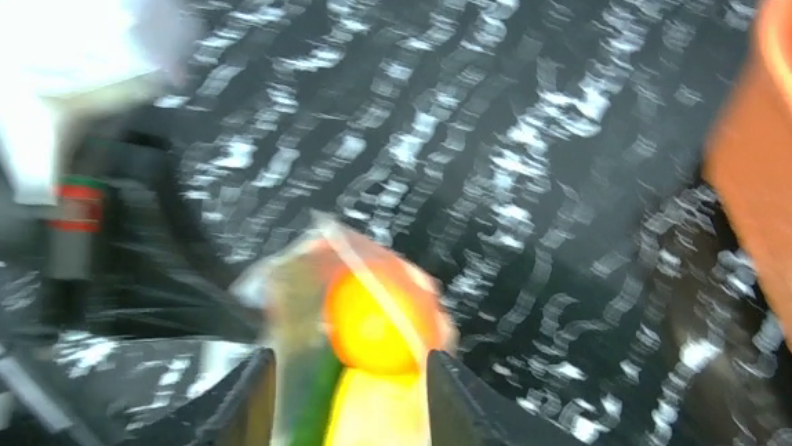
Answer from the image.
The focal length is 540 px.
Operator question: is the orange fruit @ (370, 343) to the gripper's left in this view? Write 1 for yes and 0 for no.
0

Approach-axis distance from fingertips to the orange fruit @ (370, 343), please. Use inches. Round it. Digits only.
4

